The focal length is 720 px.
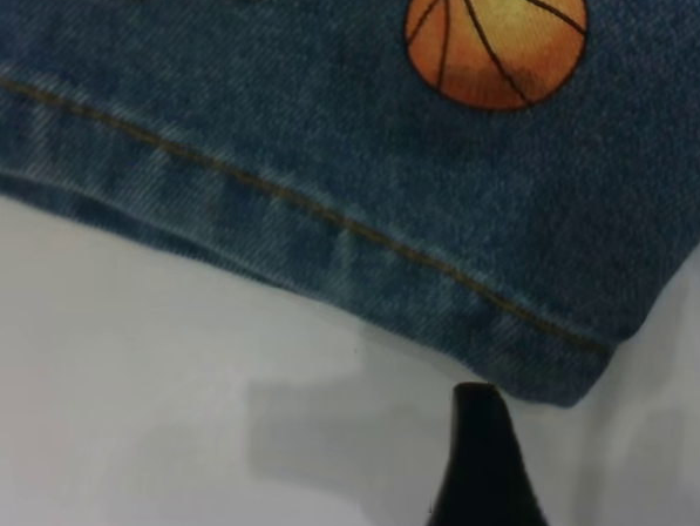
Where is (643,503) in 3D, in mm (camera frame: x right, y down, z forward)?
(63, 52, 154)

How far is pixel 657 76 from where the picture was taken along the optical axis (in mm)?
126

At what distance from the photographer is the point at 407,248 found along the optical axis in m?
0.137

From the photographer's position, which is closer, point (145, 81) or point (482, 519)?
point (482, 519)

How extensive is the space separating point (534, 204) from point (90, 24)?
8.6cm

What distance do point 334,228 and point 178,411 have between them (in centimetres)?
5.7

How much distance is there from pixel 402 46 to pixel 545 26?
2.5 centimetres

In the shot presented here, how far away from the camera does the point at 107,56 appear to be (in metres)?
0.133

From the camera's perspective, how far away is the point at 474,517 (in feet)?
0.276

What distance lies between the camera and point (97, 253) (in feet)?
0.499

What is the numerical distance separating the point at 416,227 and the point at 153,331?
63 millimetres

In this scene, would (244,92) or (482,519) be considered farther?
(244,92)

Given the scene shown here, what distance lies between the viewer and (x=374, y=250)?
0.140 m

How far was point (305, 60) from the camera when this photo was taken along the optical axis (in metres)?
0.131

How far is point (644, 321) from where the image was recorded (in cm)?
13.7

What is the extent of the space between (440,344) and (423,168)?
0.114 feet

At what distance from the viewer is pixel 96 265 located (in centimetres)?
15.3

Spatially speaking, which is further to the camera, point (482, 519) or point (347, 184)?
point (347, 184)

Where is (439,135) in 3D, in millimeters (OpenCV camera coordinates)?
(16, -24, 133)

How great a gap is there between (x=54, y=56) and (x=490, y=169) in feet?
0.268

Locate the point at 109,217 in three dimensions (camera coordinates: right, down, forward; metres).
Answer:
(-0.049, -0.009, 0.147)
